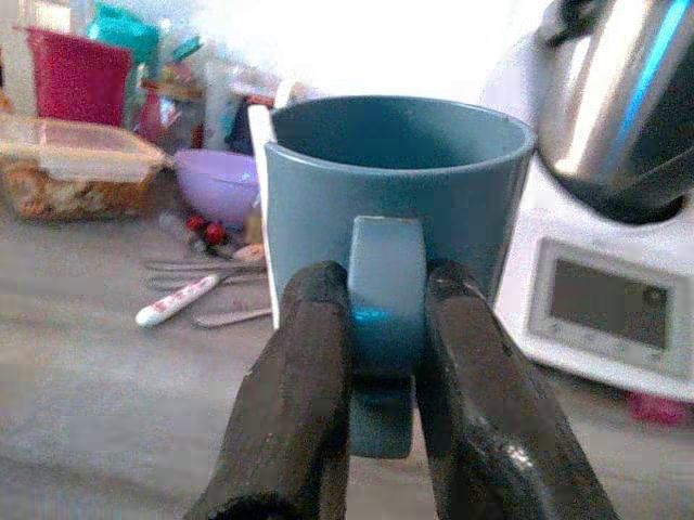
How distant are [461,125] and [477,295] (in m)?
0.089

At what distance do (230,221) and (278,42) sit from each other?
1.078 feet

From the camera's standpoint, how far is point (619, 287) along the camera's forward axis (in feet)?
1.110

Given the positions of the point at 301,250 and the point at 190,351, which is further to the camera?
the point at 190,351

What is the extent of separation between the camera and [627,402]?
0.304 metres

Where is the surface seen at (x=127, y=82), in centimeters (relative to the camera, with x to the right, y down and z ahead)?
(-25.8, -20.3, 51.3)

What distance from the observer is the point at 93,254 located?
13.31 inches

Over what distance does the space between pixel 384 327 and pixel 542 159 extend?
38.7 cm

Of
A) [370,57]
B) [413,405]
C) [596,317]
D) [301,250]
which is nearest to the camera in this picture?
[413,405]

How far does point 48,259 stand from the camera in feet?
1.034

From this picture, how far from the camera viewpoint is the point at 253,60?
633mm

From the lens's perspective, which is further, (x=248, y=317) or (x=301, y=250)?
(x=248, y=317)

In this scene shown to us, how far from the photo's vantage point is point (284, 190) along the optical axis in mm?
107

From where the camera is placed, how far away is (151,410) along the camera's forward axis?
201mm

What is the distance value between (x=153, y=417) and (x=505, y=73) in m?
0.420

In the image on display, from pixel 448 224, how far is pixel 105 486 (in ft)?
0.520

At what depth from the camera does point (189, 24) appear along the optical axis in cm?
62.3

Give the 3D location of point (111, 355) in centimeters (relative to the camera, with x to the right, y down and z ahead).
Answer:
(-12.4, 5.3, 23.0)

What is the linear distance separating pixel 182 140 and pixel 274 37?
209 mm

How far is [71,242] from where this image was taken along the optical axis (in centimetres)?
34.9

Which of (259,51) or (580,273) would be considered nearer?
(580,273)

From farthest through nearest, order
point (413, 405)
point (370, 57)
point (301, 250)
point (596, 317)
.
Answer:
1. point (370, 57)
2. point (596, 317)
3. point (301, 250)
4. point (413, 405)

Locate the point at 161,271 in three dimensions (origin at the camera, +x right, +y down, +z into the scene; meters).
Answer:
(-0.143, 0.012, 0.336)
